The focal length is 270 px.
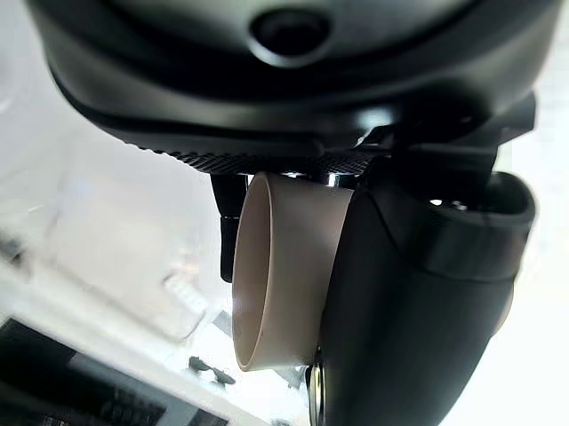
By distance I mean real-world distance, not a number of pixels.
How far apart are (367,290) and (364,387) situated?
27 millimetres

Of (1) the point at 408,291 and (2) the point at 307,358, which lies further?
(2) the point at 307,358

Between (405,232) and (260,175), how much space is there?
7.0 centimetres

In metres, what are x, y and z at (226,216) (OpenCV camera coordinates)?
(-0.040, -0.004, 0.150)

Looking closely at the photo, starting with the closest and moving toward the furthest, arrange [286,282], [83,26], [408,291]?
1. [83,26]
2. [408,291]
3. [286,282]

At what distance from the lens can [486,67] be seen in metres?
0.043

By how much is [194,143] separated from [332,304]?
5.5cm

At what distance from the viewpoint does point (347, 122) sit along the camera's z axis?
0.171ft

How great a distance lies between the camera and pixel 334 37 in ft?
0.135

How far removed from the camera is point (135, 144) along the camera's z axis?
61mm

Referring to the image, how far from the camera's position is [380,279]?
6.1 cm

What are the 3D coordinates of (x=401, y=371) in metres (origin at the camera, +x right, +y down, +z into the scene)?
(0.025, 0.035, 0.065)

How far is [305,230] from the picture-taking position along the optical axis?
0.090 metres

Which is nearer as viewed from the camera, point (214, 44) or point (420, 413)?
point (214, 44)

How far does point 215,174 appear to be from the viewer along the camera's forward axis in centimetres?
12.5

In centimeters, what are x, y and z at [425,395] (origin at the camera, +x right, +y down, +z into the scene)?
(3.2, 4.2, 6.7)

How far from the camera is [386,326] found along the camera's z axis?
0.063 meters

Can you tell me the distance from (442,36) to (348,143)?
0.024 m

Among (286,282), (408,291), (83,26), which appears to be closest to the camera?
(83,26)

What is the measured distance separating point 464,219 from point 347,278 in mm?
30

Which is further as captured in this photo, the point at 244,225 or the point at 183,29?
the point at 244,225

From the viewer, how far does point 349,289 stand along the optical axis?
69 mm
